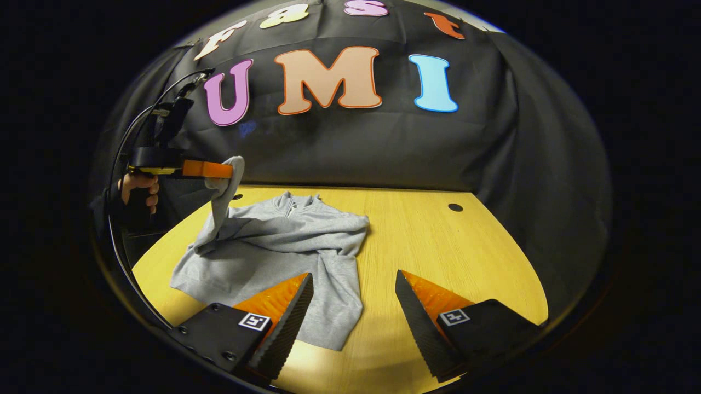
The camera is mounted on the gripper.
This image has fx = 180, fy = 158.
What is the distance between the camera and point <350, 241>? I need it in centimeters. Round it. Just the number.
37
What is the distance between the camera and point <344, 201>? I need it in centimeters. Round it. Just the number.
60
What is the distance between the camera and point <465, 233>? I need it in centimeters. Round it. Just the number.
41
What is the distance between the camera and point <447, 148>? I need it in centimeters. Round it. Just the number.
57
